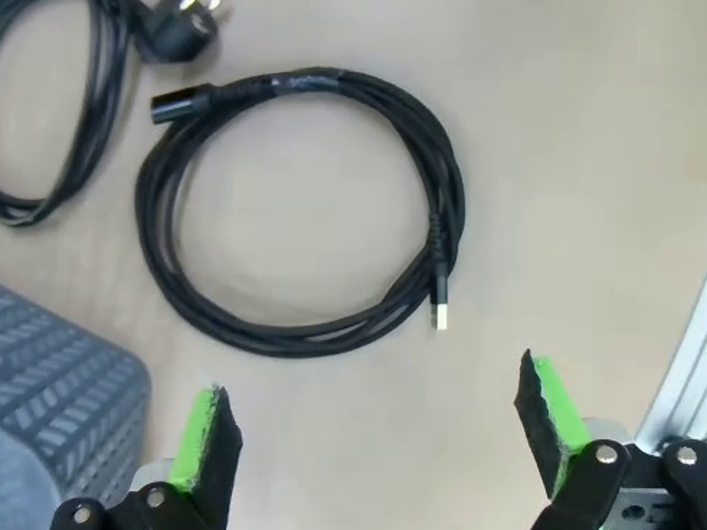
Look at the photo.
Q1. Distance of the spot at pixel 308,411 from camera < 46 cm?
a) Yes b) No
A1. a

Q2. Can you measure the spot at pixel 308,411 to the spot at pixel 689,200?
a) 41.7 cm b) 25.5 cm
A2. b

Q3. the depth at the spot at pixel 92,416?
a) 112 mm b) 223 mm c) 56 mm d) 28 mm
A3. b

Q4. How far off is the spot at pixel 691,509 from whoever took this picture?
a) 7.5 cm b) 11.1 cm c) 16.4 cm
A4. a

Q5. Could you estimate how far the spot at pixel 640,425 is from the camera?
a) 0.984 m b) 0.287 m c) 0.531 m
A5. b

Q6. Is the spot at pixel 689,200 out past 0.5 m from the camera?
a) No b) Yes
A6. a

